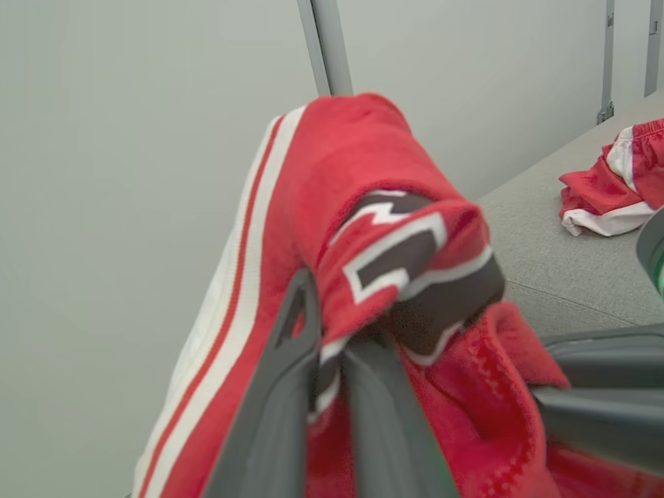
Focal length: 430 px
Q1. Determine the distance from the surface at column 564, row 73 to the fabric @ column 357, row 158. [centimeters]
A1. Close to 136.8 centimeters.

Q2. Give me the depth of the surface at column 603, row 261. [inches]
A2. About 18.2 inches.

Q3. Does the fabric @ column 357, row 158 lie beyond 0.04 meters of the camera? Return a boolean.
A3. true

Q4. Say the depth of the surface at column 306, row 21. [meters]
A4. 0.699 meters.

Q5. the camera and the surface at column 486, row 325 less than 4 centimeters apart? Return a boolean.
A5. false

